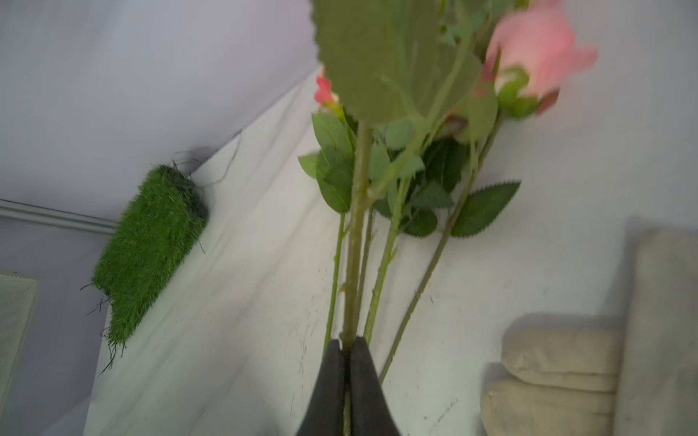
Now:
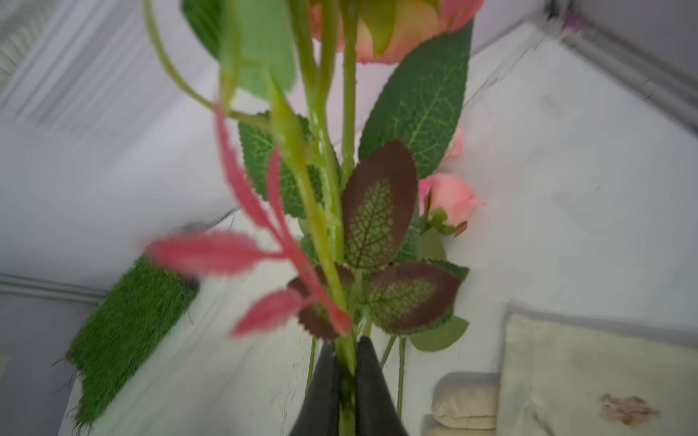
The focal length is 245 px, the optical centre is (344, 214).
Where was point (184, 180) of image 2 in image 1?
[177, 88]
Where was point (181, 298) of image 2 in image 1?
[190, 226]
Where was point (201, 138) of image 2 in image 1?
[188, 22]
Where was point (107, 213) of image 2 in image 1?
[101, 132]
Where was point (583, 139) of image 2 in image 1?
out of view
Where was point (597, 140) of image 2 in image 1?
out of view
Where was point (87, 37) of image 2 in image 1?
out of view
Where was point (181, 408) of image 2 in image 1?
[199, 334]
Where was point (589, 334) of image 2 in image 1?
out of view
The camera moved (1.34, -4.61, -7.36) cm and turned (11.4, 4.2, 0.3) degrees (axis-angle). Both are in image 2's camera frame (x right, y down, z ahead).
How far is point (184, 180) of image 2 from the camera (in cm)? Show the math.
Match in image 1: (177, 88)
Lens distortion: small, but non-square pixels can throw off triangulation
Estimated depth ≈ 47.7 cm
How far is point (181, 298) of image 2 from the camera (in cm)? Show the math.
Match in image 1: (190, 226)
Lens distortion: small
Without the rotation = (190, 226) rotated by (-11.4, -4.2, -0.3) degrees = (158, 279)
Parallax in x = 158 - 181 = -23 px
Pixels from centre = 158 - 344 = -186 px
Depth = (focal length * move right - pixels from centre * move ahead) / parallax = (245 * 1.34 - (-186) * (-7.36)) / (-23) = (328.3 - 1368.96) / (-23) = -1040.66 / (-23) = 45.2 cm
